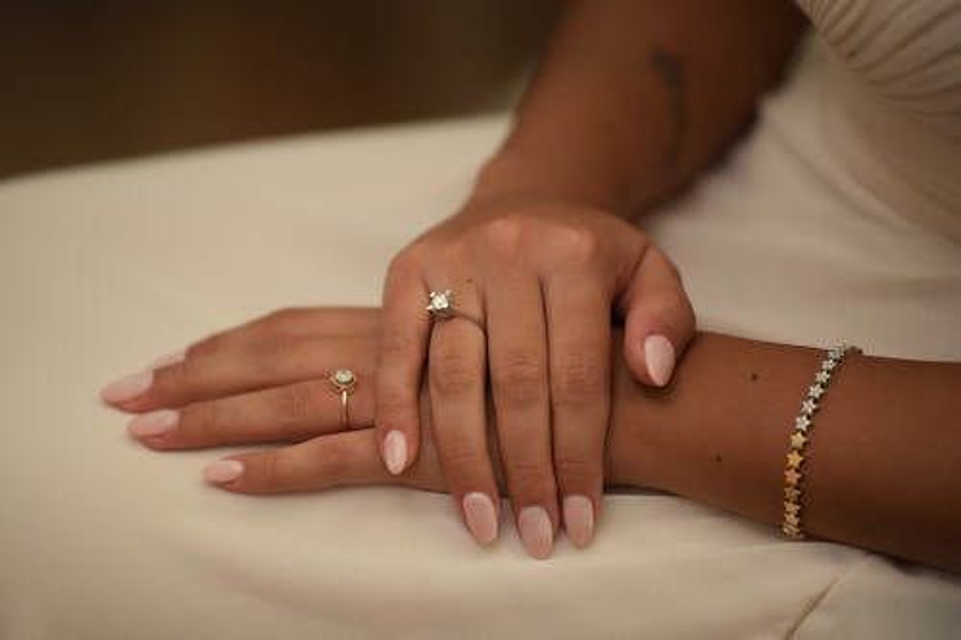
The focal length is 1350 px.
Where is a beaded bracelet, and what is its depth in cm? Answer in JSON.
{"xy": [804, 439], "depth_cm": 39.4}
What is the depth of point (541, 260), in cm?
43.0
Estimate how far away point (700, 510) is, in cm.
41.9
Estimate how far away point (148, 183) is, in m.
0.542
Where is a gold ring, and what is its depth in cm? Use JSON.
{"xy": [344, 391], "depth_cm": 43.8}
